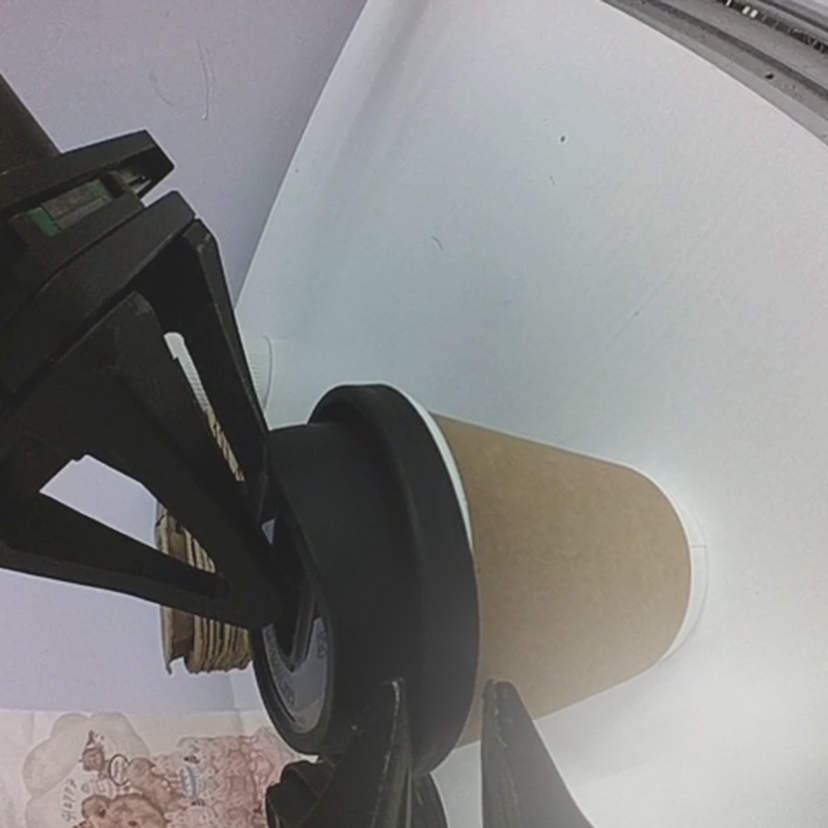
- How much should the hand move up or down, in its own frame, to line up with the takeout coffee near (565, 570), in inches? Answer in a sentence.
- The takeout coffee near (565, 570) is 0.5 inches up.
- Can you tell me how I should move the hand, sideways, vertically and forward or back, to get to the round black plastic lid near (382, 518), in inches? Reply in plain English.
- 0.4 inches to the left, 1.2 inches up and 0.7 inches forward, relative to the hand.
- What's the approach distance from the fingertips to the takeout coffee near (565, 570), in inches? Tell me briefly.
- About 0.9 inches, forward only.
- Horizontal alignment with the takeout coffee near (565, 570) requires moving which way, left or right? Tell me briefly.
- From what I can see, right.
